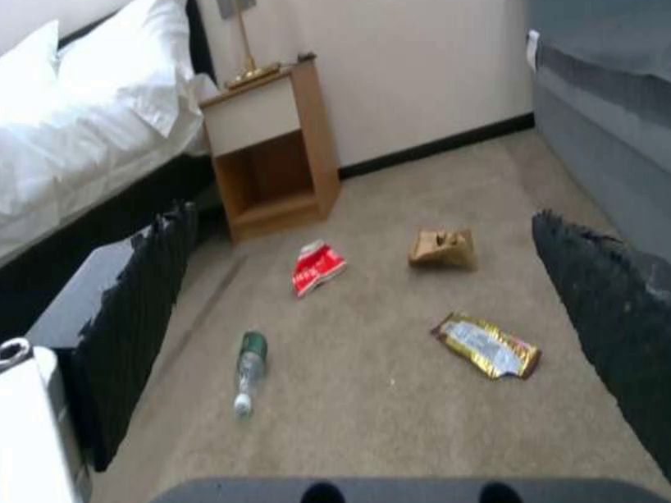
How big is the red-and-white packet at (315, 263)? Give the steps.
Actual span ≈ 14.3 cm
Edge pixels: (292, 279), (335, 251)
Apparent span = √((335 - 292)² + (279 - 251)²) = 51 px
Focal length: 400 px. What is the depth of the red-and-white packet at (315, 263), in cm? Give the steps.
Distance from the camera = focal length · actual span / apparent span = 400 · 14.3 / 51 = 112.2 cm
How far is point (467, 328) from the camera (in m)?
0.74
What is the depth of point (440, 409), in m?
0.65
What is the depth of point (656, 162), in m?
0.65
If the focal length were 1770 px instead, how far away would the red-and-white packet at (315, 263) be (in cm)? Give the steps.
Distance from the camera = focal length · actual span / apparent span = 1770 · 14.3 / 51 = 496.3 cm
